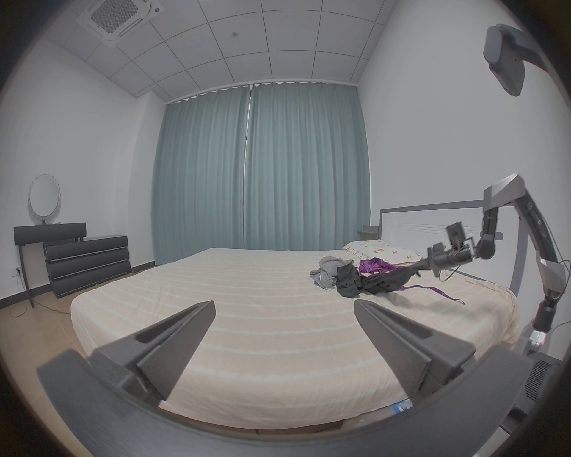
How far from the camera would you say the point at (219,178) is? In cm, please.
194.5 centimeters.
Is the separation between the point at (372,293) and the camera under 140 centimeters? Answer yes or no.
Yes.
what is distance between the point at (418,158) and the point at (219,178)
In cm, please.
223.5 centimeters.
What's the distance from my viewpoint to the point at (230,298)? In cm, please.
59.3 centimeters.
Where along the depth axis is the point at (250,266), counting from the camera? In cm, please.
105.1 centimeters.
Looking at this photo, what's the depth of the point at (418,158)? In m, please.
0.964 meters.
